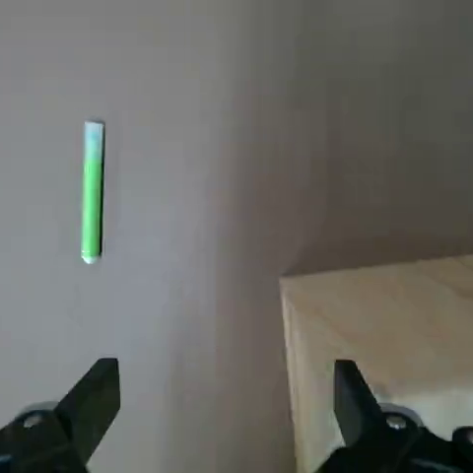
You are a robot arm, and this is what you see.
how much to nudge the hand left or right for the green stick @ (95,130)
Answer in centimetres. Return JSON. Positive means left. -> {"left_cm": 13.8}
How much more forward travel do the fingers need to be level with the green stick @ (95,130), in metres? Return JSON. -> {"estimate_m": 0.212}
